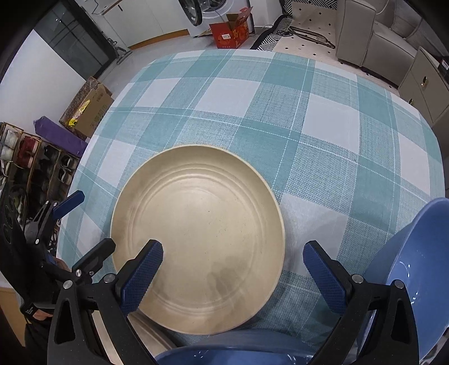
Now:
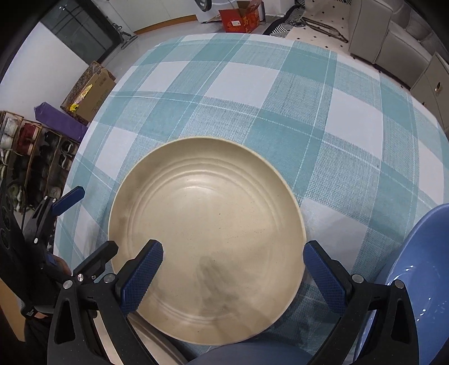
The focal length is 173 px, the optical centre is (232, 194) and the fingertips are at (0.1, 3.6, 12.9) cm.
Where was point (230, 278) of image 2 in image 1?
[222, 271]
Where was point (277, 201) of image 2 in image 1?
[259, 198]
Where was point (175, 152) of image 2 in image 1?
[170, 159]
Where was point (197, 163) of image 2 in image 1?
[190, 168]
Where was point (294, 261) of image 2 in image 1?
[276, 250]
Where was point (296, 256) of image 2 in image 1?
[277, 246]
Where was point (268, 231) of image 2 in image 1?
[253, 226]
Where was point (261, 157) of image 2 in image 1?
[244, 161]
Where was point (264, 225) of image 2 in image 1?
[250, 220]
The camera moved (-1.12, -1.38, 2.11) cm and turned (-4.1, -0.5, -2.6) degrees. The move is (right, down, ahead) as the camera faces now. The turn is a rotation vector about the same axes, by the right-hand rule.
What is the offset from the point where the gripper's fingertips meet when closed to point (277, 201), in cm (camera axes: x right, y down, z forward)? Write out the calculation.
Same point in image 1: (259, 198)
Lens distortion: too large to triangulate
Depth by eye ≈ 13.6 cm
Right of the camera = (x − centre x) × depth ÷ focal length = (277 − 232) × 13.6 ÷ 173 = 3.5 cm
Down from the camera = (y − centre y) × depth ÷ focal length = (201 − 194) × 13.6 ÷ 173 = 0.6 cm
From the fingertips = (right, down, depth) − fingertips = (3.5, 0.6, 13.6) − (0.1, 3.6, 12.9) = (3.4, -3.0, 0.7) cm
If I closed now, would that point be between the fingertips? no
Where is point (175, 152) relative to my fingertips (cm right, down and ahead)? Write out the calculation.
Same point in image 1: (170, 159)
Lens distortion: small
With the camera's turn undone = (170, 159) rotated by (4.1, 0.5, 2.6) degrees = (173, 143)
Parallax in y = 143 − 152 = -9 px, too small to triangulate
Depth by eye ≈ 16.0 cm
Right of the camera ≈ -5.6 cm
Down from the camera ≈ -4.1 cm
From the fingertips = (right, down, depth) − fingertips = (-5.6, -4.1, 16.0) − (0.1, 3.6, 12.9) = (-5.7, -7.7, 3.1) cm
If I closed now, would that point be between the fingertips? no
